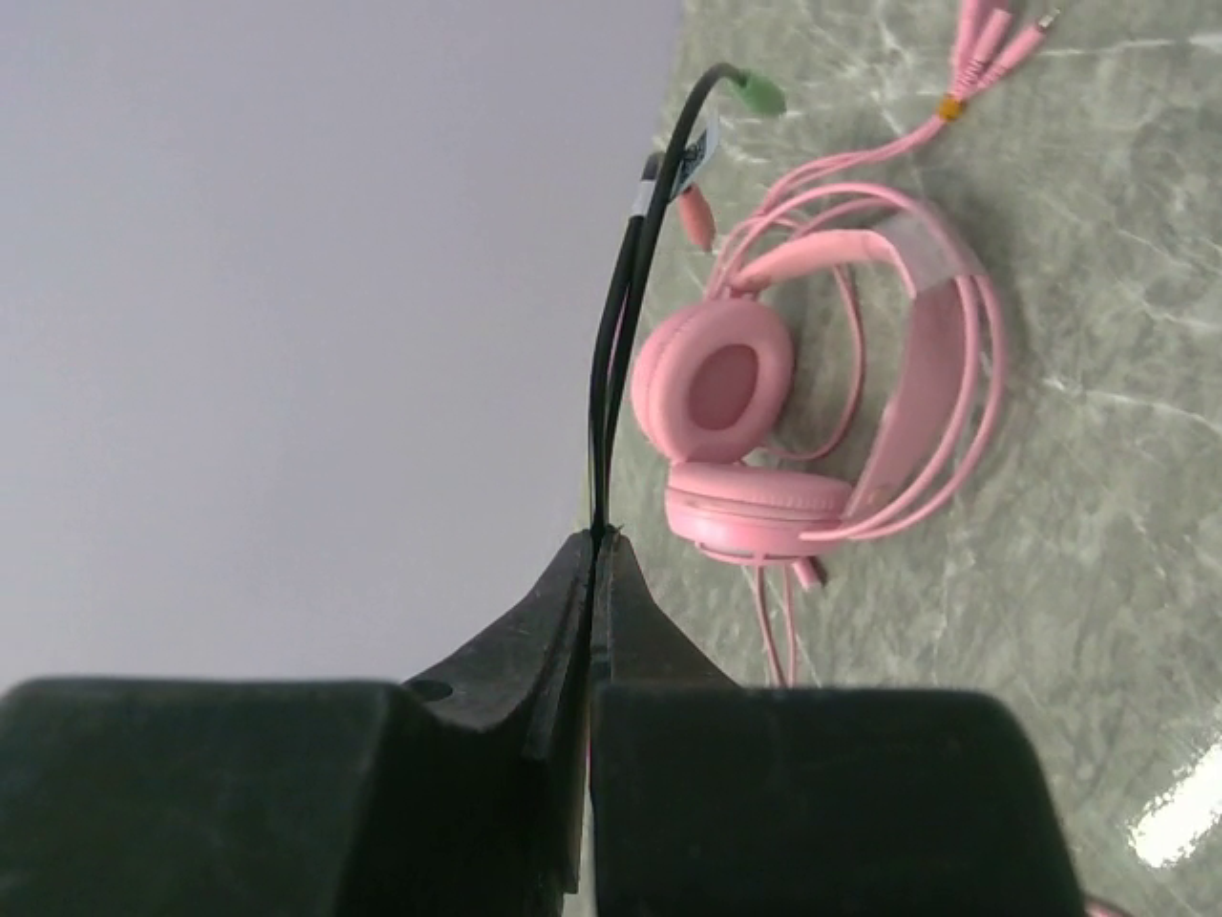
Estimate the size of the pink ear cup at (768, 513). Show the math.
Physical size ≈ 9.4 cm
Edges: (665, 503), (839, 521)
Size in pixels = √((839 − 665)² + (521 − 503)²) = 175 px
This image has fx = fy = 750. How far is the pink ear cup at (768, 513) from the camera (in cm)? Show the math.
Distance = focal length × physical size ÷ size in pixels = 750 × 9.4 ÷ 175 = 40.3 cm
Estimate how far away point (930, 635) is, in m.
0.390
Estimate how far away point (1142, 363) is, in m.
0.289
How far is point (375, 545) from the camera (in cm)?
75.2
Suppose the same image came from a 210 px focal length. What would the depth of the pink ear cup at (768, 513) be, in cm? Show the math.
Distance = focal length × physical size ÷ size in pixels = 210 × 9.4 ÷ 175 = 11.3 cm
